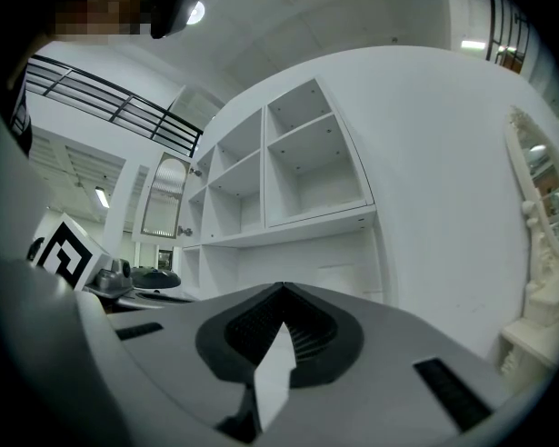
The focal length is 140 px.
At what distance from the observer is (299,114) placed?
22.01 inches

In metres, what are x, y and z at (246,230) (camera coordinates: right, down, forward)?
(-0.180, 0.038, 0.744)

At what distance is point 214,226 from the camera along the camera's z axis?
2.116ft

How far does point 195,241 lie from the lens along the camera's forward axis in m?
0.783

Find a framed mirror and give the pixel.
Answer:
[545,200]

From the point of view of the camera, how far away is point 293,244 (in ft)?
1.881

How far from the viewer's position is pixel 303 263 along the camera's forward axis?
534mm

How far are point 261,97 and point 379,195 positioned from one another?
1.513 metres

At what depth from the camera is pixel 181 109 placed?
8.844ft

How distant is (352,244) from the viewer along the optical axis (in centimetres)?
44.4

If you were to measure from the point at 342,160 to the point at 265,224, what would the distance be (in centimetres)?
41.1

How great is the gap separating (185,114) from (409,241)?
16.827 feet

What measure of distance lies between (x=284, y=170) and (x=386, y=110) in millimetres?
541

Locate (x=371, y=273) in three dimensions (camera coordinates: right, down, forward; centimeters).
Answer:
(30.4, 16.7, 39.1)

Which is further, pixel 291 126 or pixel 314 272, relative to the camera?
pixel 291 126

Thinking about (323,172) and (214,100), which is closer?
(323,172)

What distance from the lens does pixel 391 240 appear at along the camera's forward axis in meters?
0.205

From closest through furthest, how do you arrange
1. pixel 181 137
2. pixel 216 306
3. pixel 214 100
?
1. pixel 216 306
2. pixel 181 137
3. pixel 214 100
